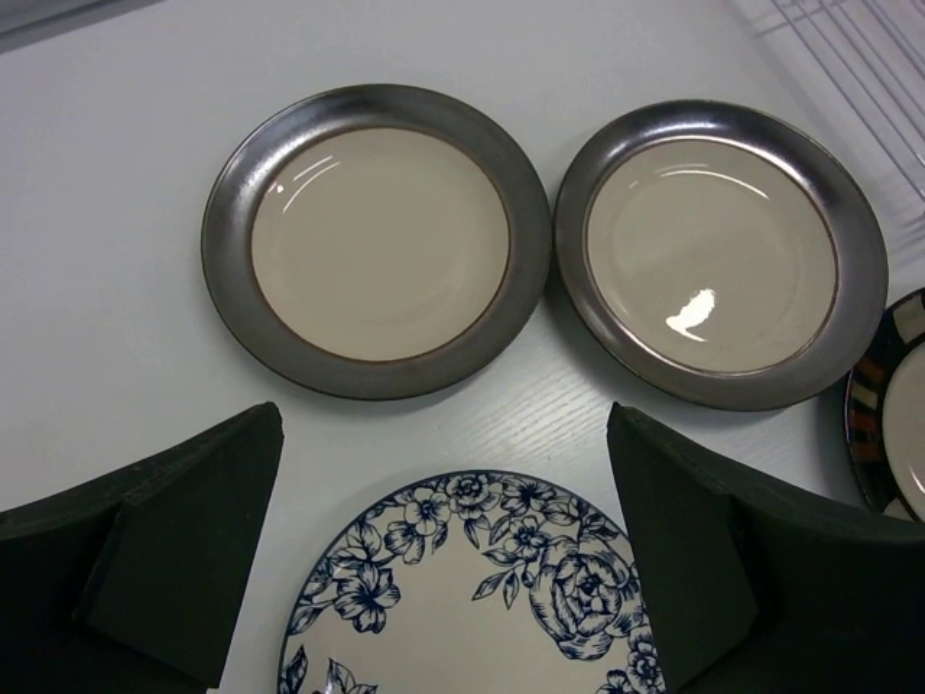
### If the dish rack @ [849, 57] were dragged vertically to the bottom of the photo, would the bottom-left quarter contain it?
No

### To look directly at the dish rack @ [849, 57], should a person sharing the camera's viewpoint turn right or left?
Right

